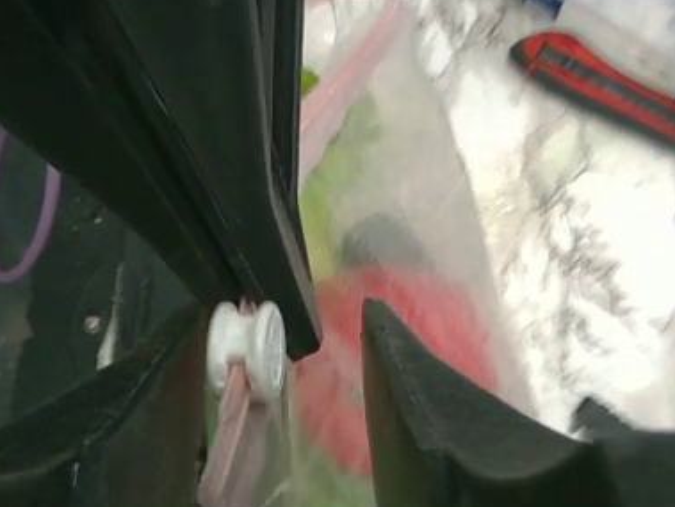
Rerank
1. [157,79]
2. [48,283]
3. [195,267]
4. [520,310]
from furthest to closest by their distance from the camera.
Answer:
[48,283]
[520,310]
[195,267]
[157,79]

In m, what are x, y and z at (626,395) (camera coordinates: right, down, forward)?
(0.169, 0.084, 0.420)

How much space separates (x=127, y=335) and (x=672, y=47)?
390mm

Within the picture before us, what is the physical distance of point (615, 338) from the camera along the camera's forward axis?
1.405 ft

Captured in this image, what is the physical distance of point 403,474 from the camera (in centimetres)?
8.1

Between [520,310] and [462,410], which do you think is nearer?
[462,410]

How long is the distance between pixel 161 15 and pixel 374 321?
0.068m

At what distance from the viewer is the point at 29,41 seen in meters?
0.078

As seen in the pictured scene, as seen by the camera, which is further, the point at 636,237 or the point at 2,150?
the point at 2,150

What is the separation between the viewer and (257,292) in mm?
120

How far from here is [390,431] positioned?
0.094 metres

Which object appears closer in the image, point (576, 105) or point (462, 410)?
point (462, 410)

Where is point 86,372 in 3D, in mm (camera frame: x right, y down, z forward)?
(-162, 77, 449)

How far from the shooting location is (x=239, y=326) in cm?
11.8

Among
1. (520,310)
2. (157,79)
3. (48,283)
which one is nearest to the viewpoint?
(157,79)

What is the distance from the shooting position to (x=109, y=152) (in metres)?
0.093

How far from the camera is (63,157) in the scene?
3.63 inches

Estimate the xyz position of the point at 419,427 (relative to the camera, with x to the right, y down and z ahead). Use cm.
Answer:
(0.9, 2.0, 8.0)

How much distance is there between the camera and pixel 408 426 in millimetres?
81

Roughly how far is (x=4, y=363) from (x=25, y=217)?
0.332 ft

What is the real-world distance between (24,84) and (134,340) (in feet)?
1.270

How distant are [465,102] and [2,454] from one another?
1.453 feet

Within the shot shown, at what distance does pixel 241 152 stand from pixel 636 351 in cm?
38.6
